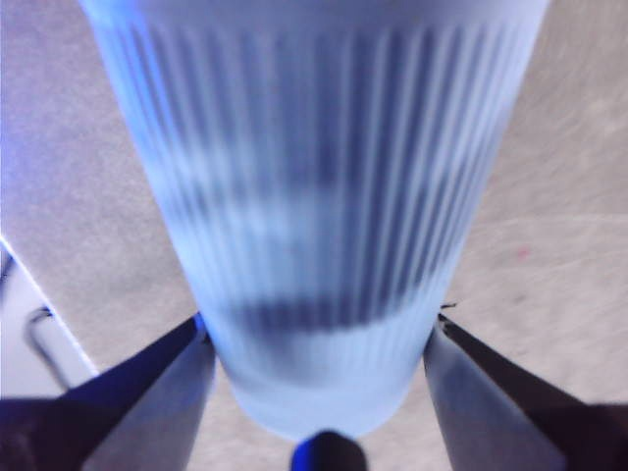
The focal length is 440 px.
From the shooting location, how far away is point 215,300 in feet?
0.306

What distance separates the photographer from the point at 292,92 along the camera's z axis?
0.061 meters

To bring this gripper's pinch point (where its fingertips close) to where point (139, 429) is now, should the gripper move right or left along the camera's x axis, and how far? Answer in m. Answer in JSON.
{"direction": "left", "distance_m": 0.034}

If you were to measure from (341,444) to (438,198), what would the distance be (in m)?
0.049

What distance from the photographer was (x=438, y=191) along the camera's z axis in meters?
0.076

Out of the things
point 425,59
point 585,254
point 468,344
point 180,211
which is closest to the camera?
point 425,59

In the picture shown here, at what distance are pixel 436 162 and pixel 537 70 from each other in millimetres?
211

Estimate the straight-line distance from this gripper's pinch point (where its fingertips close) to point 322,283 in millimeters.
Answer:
55

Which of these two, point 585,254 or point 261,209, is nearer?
point 261,209

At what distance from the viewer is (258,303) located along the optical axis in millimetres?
87

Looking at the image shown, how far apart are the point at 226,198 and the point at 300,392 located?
0.053m

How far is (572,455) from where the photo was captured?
0.222 ft

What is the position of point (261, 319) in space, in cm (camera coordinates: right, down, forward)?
(-1.2, 1.7, 8.9)

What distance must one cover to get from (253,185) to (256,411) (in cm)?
7.1

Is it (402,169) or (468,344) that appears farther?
(468,344)

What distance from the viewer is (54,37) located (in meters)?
0.149

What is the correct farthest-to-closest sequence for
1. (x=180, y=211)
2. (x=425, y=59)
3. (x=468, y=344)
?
(x=468, y=344), (x=180, y=211), (x=425, y=59)

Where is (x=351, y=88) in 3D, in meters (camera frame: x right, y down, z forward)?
(0.004, -0.020, 0.061)

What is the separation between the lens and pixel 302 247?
76 mm

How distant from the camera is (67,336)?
19.2 centimetres

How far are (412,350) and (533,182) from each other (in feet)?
0.674

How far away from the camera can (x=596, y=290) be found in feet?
1.141

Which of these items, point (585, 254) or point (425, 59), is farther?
point (585, 254)

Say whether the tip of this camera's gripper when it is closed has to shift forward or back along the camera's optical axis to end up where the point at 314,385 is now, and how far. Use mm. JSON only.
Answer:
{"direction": "back", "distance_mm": 33}

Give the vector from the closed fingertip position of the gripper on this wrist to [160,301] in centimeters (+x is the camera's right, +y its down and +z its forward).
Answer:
(-7.3, 0.5, 6.8)

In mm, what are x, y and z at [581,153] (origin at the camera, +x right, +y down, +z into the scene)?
(165, -51, 282)

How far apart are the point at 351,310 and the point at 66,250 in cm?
14.0
